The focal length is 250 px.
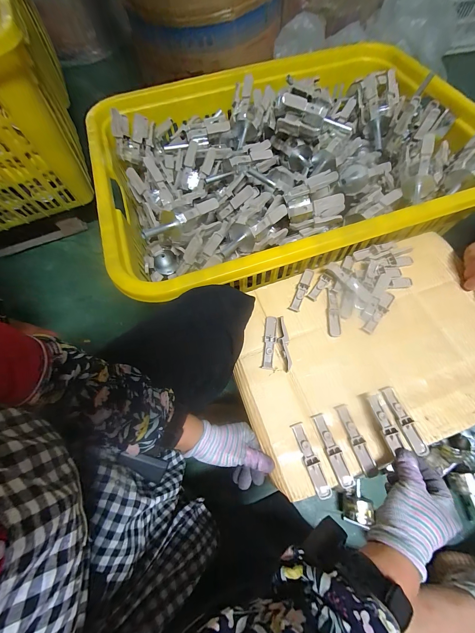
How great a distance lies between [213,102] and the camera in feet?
2.132

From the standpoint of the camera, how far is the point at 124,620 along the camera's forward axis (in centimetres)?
28.1

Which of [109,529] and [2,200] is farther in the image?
[2,200]

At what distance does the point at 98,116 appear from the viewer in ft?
1.818

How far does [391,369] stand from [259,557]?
464mm

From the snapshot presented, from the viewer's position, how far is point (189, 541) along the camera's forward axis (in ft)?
1.196

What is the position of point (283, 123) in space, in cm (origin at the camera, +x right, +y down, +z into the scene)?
(10.5, -44.5, 57.6)

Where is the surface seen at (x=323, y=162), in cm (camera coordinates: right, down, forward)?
(20.1, -36.1, 58.4)

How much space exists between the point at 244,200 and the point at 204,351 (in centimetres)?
39.3

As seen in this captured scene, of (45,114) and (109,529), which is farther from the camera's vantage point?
(45,114)

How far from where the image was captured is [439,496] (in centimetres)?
30.2

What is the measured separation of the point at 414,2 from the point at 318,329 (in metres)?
1.445

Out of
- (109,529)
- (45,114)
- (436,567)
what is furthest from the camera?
(45,114)

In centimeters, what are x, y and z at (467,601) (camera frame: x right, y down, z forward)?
(39.4, 48.9, 42.9)

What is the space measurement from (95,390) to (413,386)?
0.475 m

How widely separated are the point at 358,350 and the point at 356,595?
1.005 feet

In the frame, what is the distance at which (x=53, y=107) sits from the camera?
24.83 inches

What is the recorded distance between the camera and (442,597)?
1.419 feet

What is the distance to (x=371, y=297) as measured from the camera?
1.531 feet

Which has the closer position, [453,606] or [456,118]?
[453,606]

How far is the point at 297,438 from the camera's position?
38.5cm

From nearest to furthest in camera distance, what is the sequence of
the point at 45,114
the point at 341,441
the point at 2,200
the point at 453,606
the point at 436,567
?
the point at 341,441
the point at 453,606
the point at 436,567
the point at 45,114
the point at 2,200

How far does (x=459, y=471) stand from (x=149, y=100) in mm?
1113
